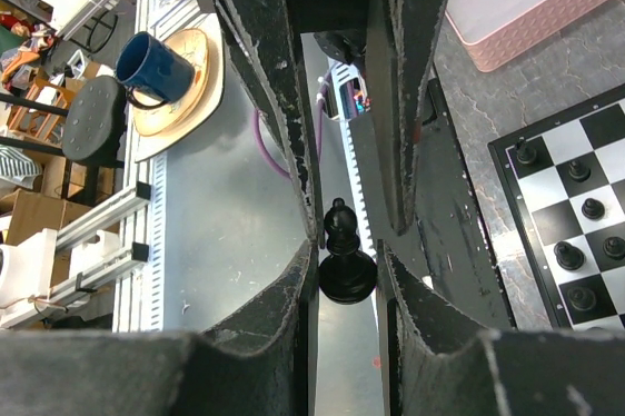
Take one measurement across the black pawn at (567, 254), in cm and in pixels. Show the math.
Physical span ~ 2.3 cm
Edge pixels: (557, 244), (579, 267)
Apparent span = sqrt((579 - 557)**2 + (267 - 244)**2) = 32 px
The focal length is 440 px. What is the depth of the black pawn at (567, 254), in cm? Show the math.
Depth = focal length * physical span / apparent span = 440 * 2.3 / 32 = 31.6 cm
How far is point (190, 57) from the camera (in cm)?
71.7
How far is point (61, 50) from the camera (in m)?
3.375
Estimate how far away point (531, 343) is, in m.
0.034
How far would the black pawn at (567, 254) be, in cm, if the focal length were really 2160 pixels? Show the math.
Depth = focal length * physical span / apparent span = 2160 * 2.3 / 32 = 155.2 cm
